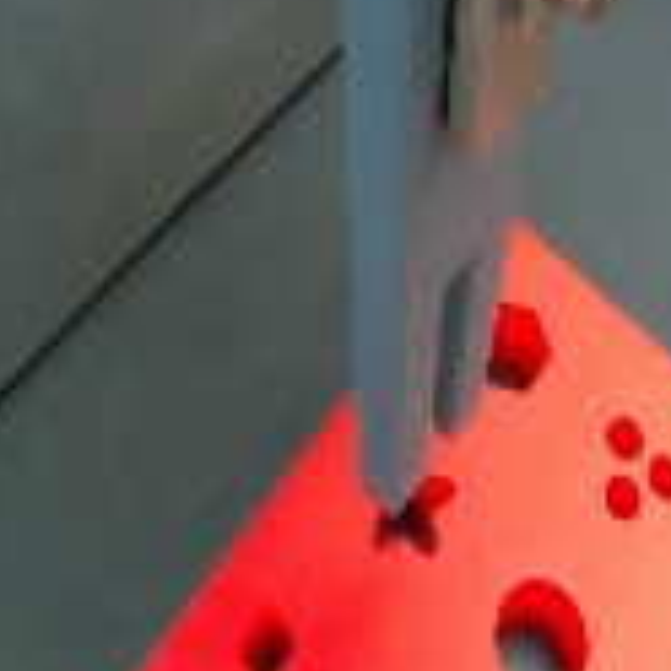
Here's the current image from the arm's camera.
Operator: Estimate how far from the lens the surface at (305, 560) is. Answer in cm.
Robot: Estimated at 34.6 cm.
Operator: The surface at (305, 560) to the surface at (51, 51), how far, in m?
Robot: roughly 0.215 m
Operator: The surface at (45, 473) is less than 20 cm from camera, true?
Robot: No
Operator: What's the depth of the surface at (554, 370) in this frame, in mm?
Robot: Maybe 370 mm.
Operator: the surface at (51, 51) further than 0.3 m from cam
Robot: Yes
